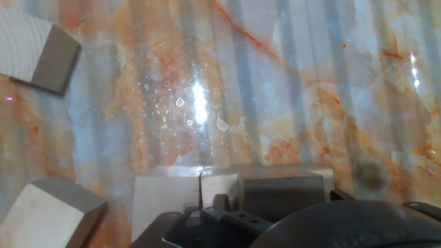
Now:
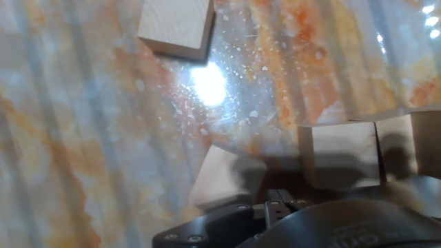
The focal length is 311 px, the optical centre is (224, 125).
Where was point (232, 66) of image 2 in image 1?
[90, 101]
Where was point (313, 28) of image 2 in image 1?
[178, 75]
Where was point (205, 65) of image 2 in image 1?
[63, 97]
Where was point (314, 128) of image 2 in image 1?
[138, 178]
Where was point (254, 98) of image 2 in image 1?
[109, 137]
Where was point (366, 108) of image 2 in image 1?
[221, 160]
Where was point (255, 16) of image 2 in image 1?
[121, 55]
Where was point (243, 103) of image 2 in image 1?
[96, 141]
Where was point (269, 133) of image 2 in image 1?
[119, 175]
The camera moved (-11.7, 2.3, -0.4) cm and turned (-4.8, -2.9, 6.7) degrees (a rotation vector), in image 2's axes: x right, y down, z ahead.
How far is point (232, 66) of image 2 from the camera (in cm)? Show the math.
Match in image 1: (90, 101)
Lens distortion: small
Without the rotation = (90, 101) rotated by (4.8, 2.9, -6.7) degrees = (104, 90)
Shift in x = 104 - 232 = -128 px
Pixels from centre = 104 - 224 = -120 px
Depth = (focal length * move right - pixels from centre * move ahead) / shift = (311 * (-11.7) - (-120) * (-0.4)) / (-128) = (-3638.7 - 48) / (-128) = -3686.7 / (-128) = 28.8 cm
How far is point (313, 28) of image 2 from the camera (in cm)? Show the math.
Match in image 1: (178, 75)
Lens distortion: small
Without the rotation = (178, 75) rotated by (4.8, 2.9, -6.7) degrees = (186, 53)
Shift in x = 186 - 313 = -127 px
Pixels from centre = 186 - 224 = -38 px
Depth = (focal length * move right - pixels from centre * move ahead) / shift = (311 * (-11.7) - (-38) * (-0.4)) / (-127) = (-3638.7 - 15.2) / (-127) = -3653.9 / (-127) = 28.8 cm
